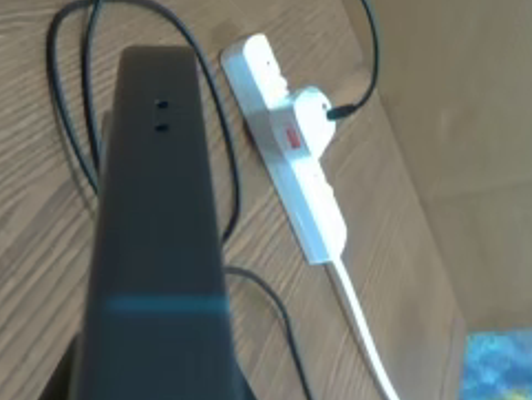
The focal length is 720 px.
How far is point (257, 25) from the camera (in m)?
0.686
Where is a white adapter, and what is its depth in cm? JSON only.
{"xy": [288, 124], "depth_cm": 58.3}
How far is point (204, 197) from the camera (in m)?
0.092
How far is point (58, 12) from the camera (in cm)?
43.8
